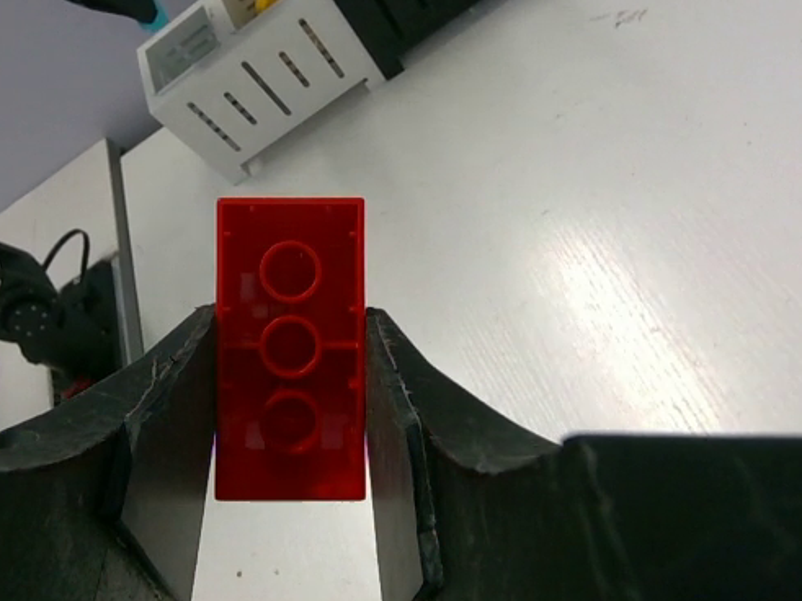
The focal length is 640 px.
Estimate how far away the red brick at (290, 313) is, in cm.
13.6
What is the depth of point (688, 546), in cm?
3.0
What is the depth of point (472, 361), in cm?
45.7
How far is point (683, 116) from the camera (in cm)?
45.7
